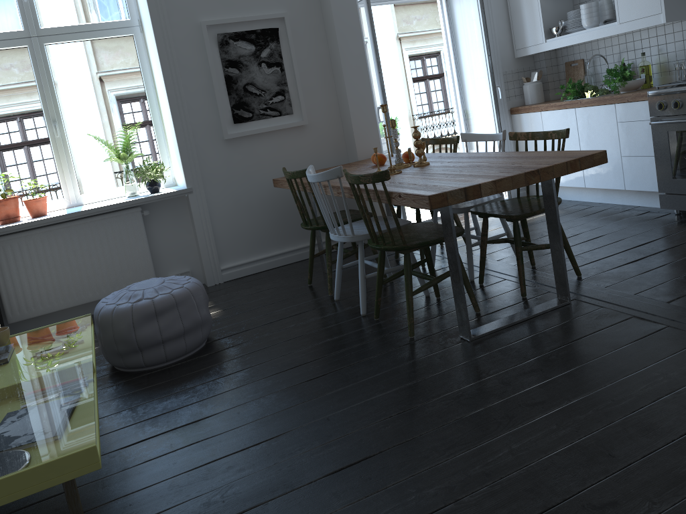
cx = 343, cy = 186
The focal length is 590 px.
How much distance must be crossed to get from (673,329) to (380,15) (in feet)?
41.4

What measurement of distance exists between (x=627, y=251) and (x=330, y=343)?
1902 millimetres

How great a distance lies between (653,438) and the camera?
1766 millimetres

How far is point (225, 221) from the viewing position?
179 inches

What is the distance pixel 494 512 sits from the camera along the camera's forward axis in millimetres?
1574

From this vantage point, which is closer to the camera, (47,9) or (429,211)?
(47,9)

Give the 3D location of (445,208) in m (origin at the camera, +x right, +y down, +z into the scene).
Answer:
(0.46, 0.10, 2.62)

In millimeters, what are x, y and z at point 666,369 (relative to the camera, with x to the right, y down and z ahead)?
(1169, 662, 2133)

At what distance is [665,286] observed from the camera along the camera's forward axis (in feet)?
9.53

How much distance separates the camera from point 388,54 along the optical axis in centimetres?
1426

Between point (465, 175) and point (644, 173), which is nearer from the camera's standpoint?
point (465, 175)

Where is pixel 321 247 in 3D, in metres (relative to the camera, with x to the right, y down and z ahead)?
(-0.16, 0.44, 4.24)

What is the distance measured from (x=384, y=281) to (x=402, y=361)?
59 cm

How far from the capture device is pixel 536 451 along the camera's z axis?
5.91 feet

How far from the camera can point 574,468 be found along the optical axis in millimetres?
1691

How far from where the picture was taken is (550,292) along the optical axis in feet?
10.1

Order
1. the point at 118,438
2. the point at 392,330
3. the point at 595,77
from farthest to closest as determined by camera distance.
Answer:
the point at 595,77
the point at 392,330
the point at 118,438

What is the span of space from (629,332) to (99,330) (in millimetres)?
2537

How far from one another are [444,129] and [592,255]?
11677 millimetres

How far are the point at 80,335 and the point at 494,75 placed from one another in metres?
6.79

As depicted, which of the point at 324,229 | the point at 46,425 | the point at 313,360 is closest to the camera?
the point at 313,360

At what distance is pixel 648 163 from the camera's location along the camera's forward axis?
4.34m

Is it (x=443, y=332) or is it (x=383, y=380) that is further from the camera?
(x=443, y=332)
